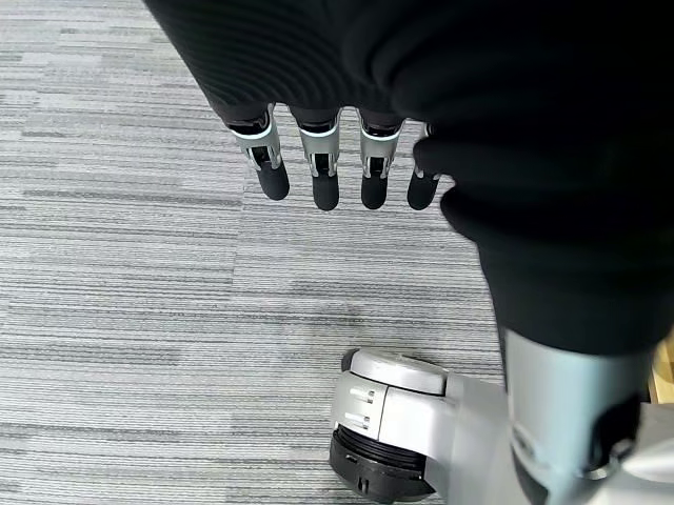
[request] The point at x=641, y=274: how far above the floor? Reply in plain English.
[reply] Its height is 0.535m.
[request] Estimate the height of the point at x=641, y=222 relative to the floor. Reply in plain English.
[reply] It's 0.540m up.
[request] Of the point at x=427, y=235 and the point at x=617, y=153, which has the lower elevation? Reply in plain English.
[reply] It's the point at x=427, y=235.
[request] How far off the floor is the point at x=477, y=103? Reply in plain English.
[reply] Its height is 0.544m.
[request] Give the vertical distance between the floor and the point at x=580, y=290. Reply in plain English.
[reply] Its height is 0.531m.
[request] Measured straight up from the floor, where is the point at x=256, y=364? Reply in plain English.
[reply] It's 0.000m up.
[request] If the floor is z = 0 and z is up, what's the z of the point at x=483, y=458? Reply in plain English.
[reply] It's 0.389m up.
